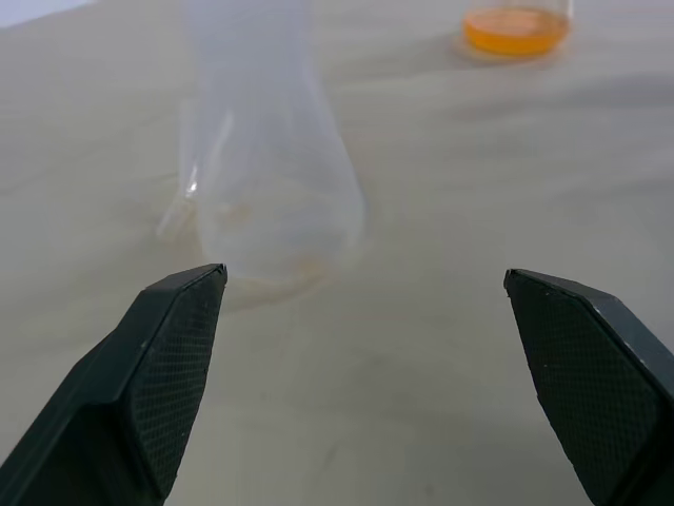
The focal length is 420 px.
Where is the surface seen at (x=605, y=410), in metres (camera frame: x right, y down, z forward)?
(0.043, 0.025, 0.066)

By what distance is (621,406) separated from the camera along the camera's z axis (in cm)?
6.2

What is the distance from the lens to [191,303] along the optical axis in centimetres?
7.8

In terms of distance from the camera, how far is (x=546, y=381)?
0.08 metres

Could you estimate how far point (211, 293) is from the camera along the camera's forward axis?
0.09 metres

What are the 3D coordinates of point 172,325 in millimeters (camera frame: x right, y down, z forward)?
(-27, 12, 69)

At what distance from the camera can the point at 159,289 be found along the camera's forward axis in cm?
7.5

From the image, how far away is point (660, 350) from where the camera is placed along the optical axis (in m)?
0.06

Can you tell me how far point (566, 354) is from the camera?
76 mm

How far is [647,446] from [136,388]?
0.07 metres

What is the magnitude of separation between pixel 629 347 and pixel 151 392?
7.3 centimetres

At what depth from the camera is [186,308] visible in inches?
3.00

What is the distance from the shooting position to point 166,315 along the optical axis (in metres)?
0.07

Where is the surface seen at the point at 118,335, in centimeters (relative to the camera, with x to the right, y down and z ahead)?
(-3.3, 1.2, 6.4)

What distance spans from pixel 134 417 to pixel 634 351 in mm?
74

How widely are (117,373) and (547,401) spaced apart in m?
0.08

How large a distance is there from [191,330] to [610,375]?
0.07 m

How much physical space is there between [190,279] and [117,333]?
20 mm
